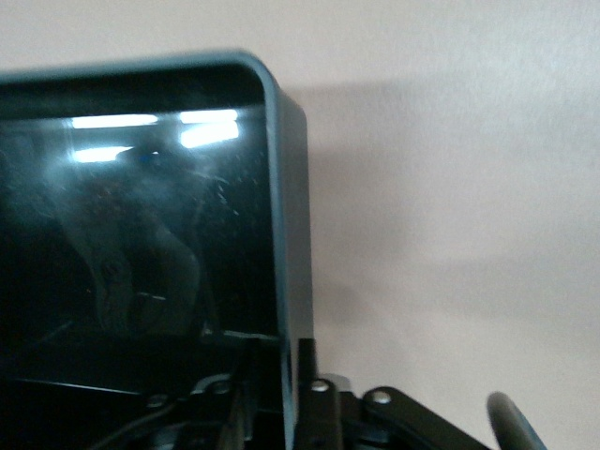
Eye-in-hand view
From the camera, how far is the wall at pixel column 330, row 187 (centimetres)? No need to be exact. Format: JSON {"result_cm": 22}
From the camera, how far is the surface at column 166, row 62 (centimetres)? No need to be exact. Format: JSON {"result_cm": 12}
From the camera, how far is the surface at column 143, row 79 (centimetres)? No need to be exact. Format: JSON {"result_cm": 14}
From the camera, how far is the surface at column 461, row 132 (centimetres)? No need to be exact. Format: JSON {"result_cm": 20}
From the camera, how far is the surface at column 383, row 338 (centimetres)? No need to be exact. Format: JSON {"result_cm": 24}
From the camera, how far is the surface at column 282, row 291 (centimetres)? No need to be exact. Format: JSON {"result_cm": 13}
